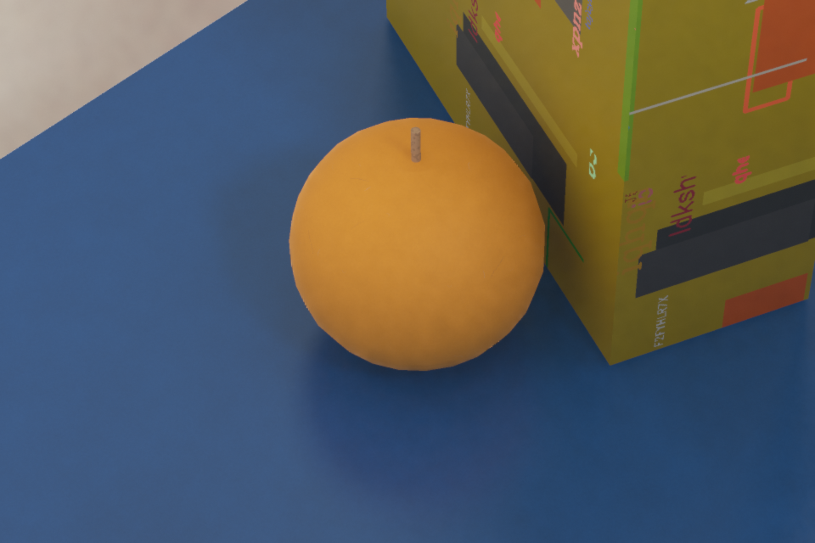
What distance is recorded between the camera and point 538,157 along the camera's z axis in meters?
0.619

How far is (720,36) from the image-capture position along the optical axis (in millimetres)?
541

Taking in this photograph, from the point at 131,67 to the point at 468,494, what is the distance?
0.360 meters

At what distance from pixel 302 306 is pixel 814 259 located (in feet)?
0.464

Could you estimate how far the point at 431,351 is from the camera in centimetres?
58.6

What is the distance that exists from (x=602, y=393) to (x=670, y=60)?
0.109 metres

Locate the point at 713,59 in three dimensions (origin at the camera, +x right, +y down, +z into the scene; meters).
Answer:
(0.074, -0.051, 0.546)

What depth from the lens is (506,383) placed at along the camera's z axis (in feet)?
2.009

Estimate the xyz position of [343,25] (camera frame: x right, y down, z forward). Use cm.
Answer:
(-2.0, -7.7, 71.4)

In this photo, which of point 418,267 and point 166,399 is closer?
point 418,267

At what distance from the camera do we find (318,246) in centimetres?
58.3

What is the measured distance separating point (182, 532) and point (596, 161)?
0.465 ft

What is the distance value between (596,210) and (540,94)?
0.121 feet

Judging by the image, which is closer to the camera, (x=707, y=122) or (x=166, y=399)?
(x=707, y=122)

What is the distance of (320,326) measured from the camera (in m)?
0.601

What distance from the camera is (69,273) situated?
25.29 inches

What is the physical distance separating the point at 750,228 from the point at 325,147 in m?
0.141

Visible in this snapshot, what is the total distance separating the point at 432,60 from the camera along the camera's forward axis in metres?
0.683

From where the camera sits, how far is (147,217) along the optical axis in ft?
2.156

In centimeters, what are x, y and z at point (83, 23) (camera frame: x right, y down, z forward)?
(-12.3, -9.4, 86.1)
